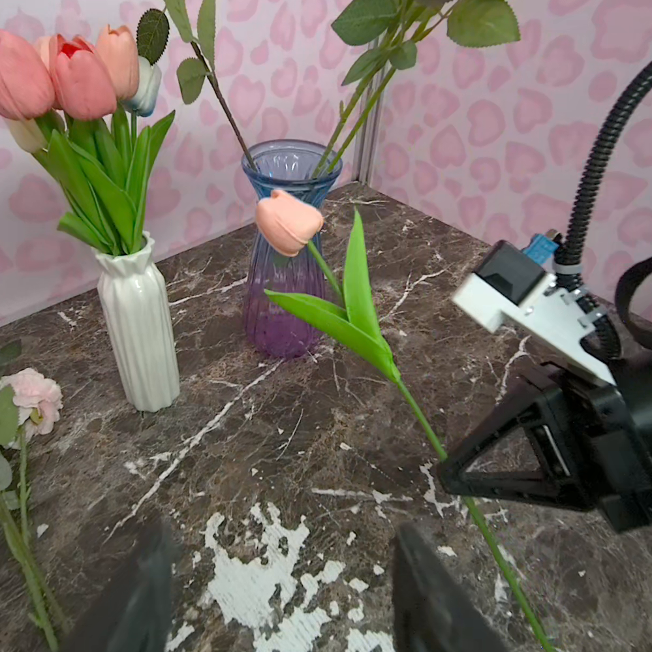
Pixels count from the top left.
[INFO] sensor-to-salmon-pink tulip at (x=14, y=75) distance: 24.4 centimeters.
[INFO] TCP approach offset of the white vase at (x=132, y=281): 28.4 centimeters.
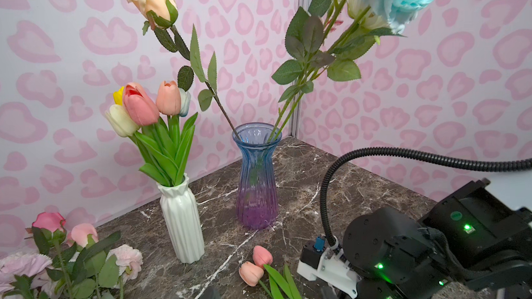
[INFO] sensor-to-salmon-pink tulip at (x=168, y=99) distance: 30.4 centimeters.
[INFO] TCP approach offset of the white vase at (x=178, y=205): 25.1 centimeters.
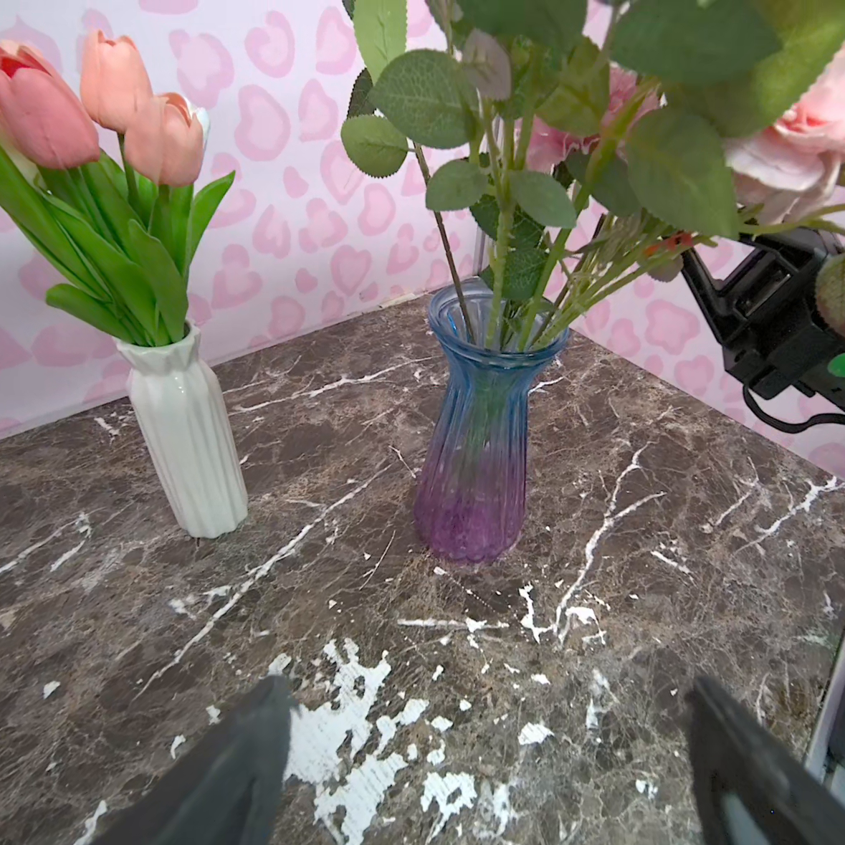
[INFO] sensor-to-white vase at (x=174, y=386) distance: 34.3 centimeters.
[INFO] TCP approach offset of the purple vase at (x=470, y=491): 27.0 centimeters.
